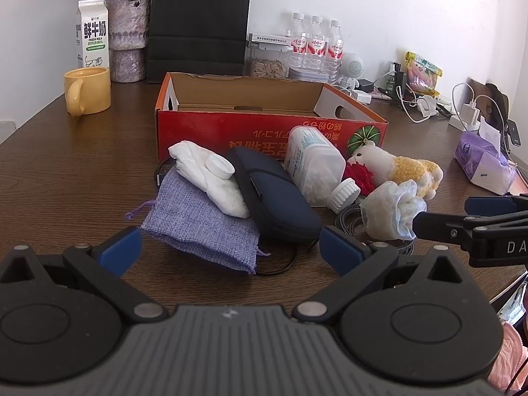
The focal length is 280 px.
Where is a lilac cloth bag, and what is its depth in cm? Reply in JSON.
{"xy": [183, 218], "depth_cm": 20.8}
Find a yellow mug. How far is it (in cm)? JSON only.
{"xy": [86, 86], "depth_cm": 45.4}
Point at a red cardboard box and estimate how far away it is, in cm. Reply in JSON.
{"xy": [231, 101], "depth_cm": 55.4}
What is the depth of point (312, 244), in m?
0.243
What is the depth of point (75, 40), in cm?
71.6
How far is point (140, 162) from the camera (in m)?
0.350
